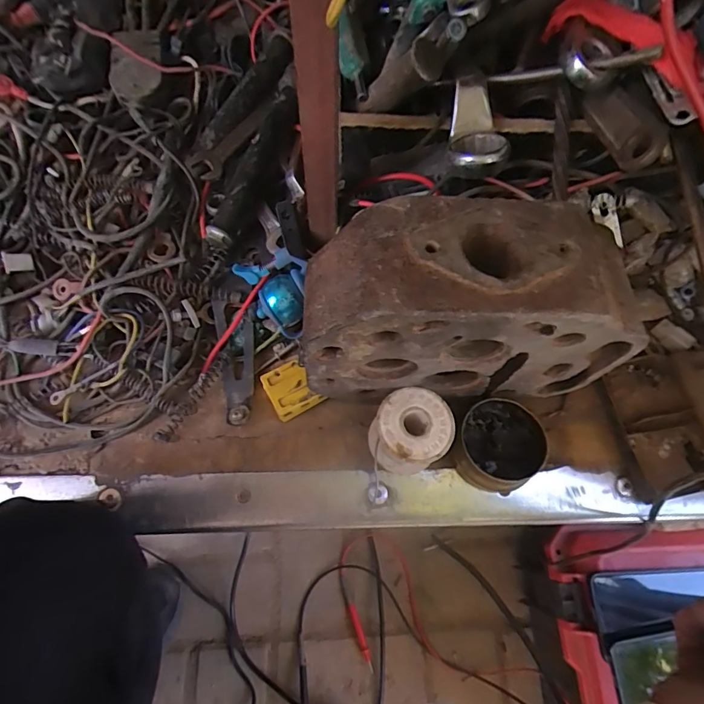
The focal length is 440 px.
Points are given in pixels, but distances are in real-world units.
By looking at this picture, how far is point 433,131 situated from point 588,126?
12.2 centimetres

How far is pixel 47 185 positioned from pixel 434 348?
1.268ft

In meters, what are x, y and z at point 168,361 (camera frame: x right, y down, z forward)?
(-0.146, 0.007, 0.349)

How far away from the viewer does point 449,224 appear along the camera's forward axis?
0.780ft

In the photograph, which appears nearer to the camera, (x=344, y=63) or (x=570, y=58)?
(x=570, y=58)

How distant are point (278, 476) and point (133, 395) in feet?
0.442

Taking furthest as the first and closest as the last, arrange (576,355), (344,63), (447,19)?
(344,63) → (447,19) → (576,355)

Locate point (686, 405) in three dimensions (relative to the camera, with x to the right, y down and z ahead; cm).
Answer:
(27.3, 4.4, 35.6)

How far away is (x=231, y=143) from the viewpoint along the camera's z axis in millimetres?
388

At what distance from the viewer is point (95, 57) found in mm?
397

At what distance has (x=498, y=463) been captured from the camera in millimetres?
332

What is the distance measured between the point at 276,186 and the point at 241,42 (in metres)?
0.162

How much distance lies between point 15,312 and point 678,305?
58.0cm

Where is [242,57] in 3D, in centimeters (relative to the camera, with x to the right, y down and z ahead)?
(-10.3, -27.8, 41.2)

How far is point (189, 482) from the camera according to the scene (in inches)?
13.17

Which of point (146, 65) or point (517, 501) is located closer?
point (517, 501)

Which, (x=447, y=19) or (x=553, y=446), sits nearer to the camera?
(x=447, y=19)

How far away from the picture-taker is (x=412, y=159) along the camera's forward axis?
1.141 ft

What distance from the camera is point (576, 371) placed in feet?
0.975

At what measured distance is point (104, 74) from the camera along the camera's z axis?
1.327ft

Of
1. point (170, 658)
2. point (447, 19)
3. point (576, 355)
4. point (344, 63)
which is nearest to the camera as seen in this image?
point (576, 355)

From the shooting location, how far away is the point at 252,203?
1.237ft

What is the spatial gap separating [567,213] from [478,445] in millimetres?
176
